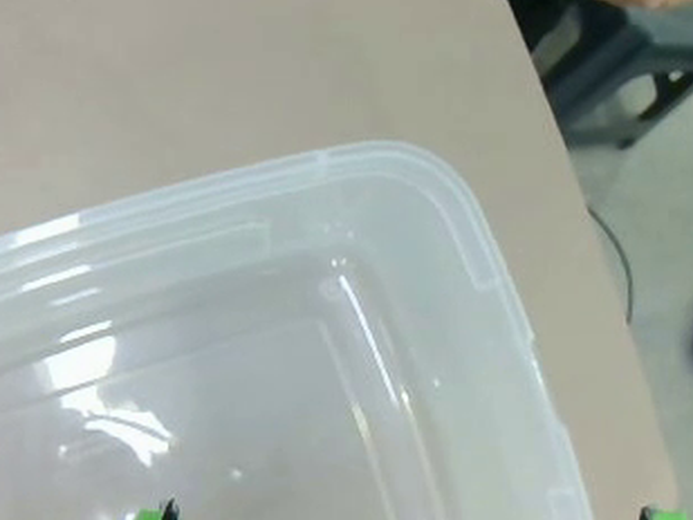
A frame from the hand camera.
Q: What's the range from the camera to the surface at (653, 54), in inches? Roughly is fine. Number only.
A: 41
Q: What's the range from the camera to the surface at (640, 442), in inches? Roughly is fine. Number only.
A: 16
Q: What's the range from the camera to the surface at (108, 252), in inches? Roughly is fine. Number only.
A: 11
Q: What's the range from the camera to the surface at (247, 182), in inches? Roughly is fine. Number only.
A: 11
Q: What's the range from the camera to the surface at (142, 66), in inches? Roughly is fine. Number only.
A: 15
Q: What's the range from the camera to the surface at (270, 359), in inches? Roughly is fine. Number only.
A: 14
